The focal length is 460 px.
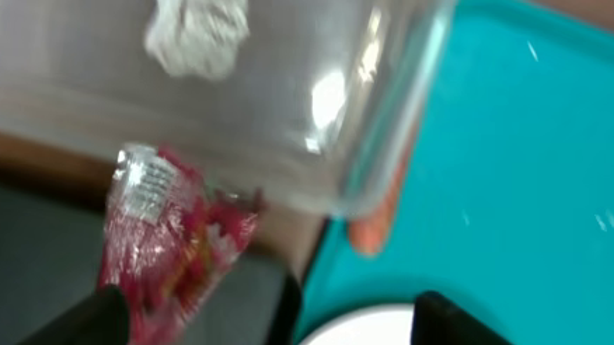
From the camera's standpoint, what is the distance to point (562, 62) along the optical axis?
31.2 cm

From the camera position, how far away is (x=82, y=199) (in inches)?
12.36

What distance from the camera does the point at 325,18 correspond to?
294mm

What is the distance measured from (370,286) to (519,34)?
0.657 ft

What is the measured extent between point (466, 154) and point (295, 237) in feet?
0.433

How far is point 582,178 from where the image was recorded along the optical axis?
331 millimetres

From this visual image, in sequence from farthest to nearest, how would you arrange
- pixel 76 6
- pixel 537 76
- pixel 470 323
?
pixel 537 76 → pixel 76 6 → pixel 470 323

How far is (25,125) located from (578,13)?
38.3cm

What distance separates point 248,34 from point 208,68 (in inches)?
1.89

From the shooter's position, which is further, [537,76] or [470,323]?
[537,76]

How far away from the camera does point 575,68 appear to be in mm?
313

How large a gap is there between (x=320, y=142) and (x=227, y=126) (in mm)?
64

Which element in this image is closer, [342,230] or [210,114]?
[210,114]

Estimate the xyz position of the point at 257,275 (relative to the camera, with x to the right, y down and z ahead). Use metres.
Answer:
(-0.037, 0.074, 0.331)

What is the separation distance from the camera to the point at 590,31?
29.6 centimetres

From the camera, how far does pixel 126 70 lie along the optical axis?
293 mm

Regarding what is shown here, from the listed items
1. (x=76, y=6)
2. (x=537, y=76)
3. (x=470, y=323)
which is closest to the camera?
(x=470, y=323)

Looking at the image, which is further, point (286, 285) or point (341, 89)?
point (286, 285)

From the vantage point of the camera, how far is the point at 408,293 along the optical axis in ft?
1.122

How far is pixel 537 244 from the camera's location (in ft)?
1.115

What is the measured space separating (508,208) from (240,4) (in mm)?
229

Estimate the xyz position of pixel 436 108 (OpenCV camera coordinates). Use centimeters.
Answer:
(8.7, -4.3, 31.3)

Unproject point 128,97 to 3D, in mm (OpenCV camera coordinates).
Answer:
(-121, -51, 297)
